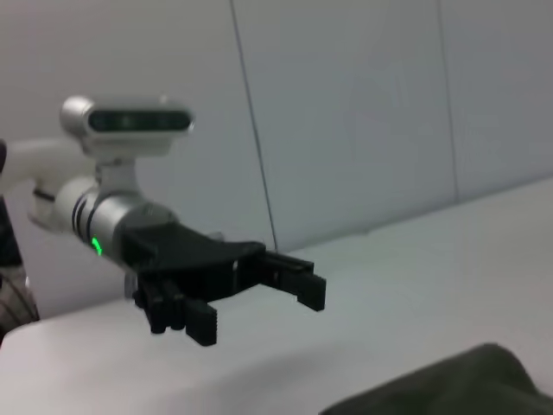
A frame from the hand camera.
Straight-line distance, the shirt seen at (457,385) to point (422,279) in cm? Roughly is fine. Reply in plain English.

It's about 26cm.

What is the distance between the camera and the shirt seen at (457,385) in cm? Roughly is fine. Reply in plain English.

About 45cm.

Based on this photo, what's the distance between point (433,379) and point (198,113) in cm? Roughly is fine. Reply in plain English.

It's about 56cm.

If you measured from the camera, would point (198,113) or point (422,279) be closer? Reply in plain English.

The nearer one is point (422,279).

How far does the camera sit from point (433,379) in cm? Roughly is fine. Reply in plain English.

47cm, roughly.

